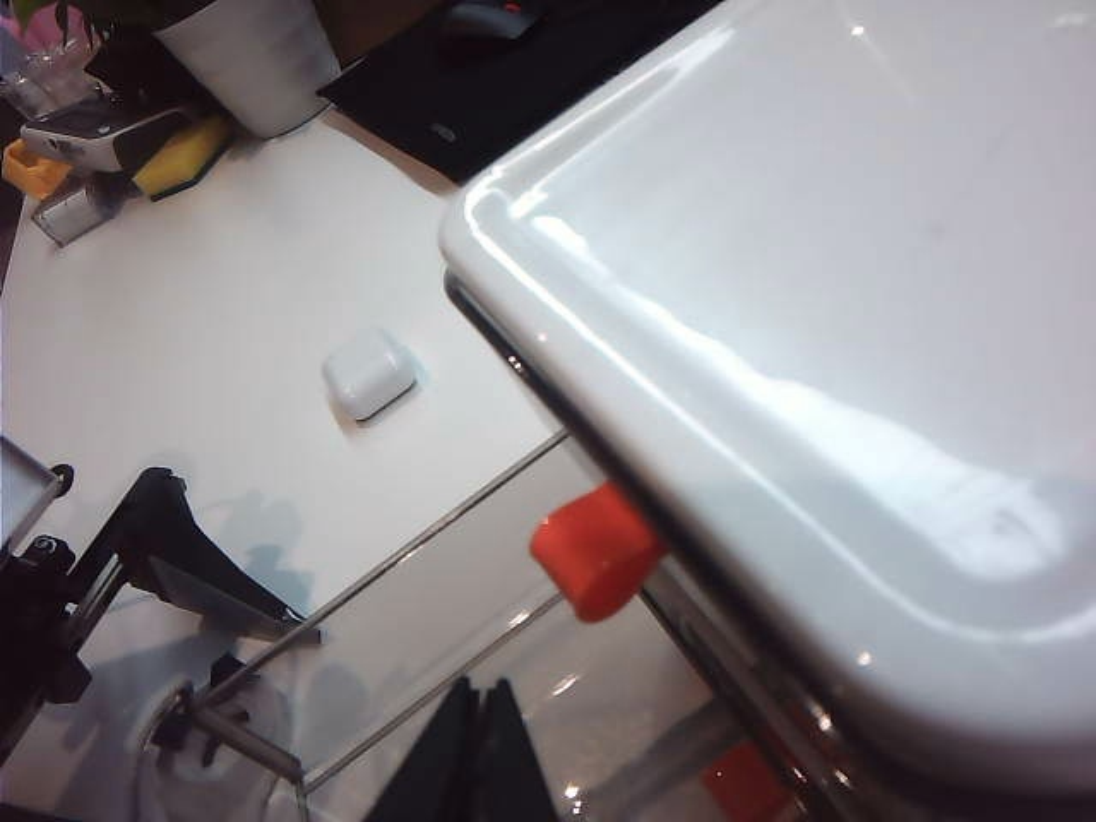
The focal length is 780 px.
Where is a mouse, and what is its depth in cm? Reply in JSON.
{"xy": [470, 26], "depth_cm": 64.4}
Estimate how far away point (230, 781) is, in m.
0.272
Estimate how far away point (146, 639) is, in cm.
35.6
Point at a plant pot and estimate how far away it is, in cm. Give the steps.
Position in the image: (261, 52)
Edge pixels: (209, 88), (321, 27)
Size in pixels = √((321 − 209)² + (88 − 27)²) = 128 px
Physical size ≈ 13.2 cm
Depth = focal length × physical size ÷ size in pixels = 780 × 13.2 ÷ 128 = 80.4 cm
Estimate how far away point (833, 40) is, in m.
0.127
